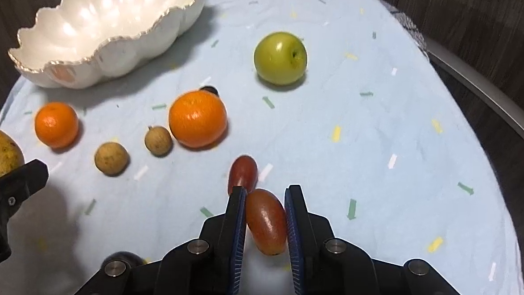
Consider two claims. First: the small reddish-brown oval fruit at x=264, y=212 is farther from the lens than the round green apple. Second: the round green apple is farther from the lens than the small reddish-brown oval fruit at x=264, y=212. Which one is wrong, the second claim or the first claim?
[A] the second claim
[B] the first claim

[B] the first claim

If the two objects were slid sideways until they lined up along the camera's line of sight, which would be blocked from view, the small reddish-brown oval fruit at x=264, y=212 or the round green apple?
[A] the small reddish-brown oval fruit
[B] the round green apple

[B] the round green apple

